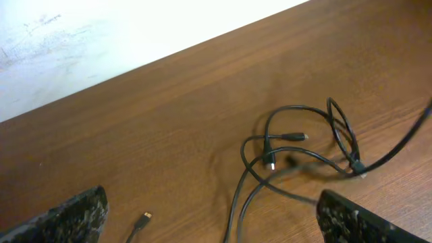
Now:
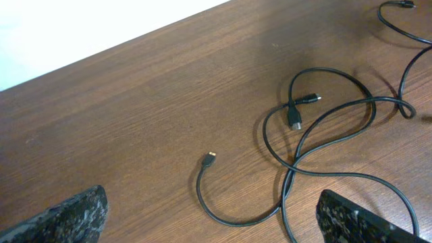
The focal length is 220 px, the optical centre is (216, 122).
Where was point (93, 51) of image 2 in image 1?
[106, 77]
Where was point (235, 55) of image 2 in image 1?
[240, 82]
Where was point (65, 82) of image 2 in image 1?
[79, 106]
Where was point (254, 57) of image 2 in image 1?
[259, 83]
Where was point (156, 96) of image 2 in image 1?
[165, 120]
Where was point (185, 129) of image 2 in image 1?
[193, 154]
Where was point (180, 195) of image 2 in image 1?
[187, 220]
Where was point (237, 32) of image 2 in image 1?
[242, 59]
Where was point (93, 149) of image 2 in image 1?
[103, 172]
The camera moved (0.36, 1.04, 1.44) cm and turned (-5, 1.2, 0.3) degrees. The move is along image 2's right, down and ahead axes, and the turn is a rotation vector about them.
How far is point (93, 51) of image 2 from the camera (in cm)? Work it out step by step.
Same point in image 1: (106, 77)
Lens distortion: small
With the camera's turn undone = (106, 77) rotated by (5, -1.2, -0.3) degrees = (97, 57)
Shift in y = 57 - 51 = 6 px, too small to triangulate
Estimated depth ≈ 52.0 cm
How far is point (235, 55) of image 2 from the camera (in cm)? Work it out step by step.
Same point in image 1: (240, 82)
Lens distortion: small
With the camera's turn undone = (240, 82) rotated by (5, -1.2, -0.3) degrees = (236, 62)
Shift in y = 62 - 55 = 7 px, too small to triangulate
Estimated depth ≈ 47.7 cm
